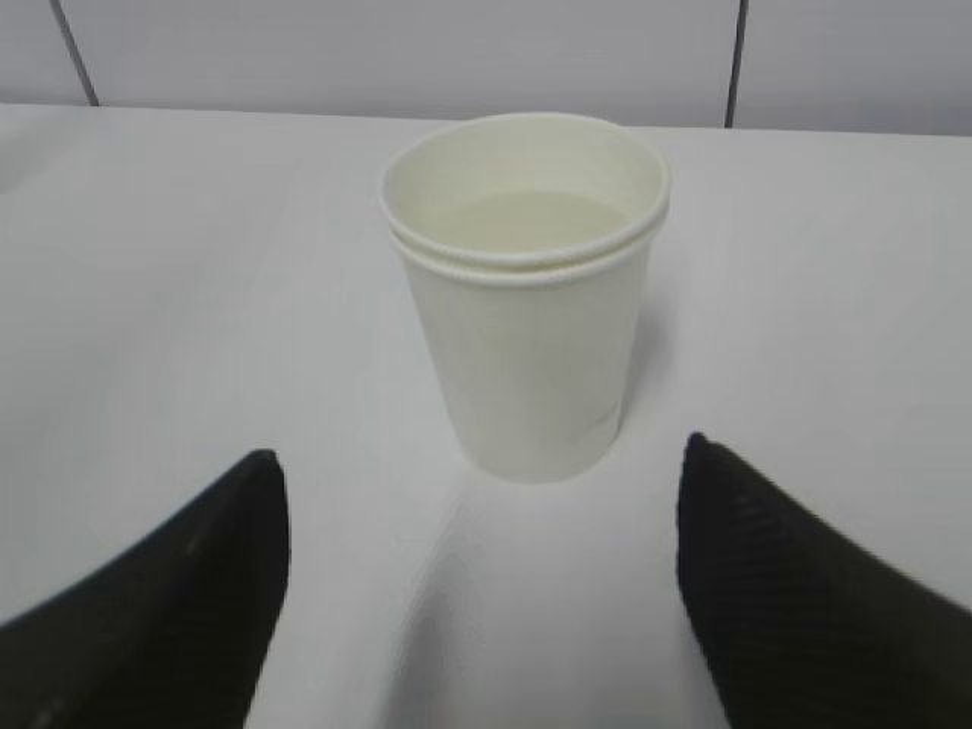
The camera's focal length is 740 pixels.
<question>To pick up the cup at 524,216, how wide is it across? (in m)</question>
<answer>0.060 m</answer>
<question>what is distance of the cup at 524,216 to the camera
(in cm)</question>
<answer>21.4 cm</answer>
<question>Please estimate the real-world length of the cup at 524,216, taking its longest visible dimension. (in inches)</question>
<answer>4.0 in</answer>
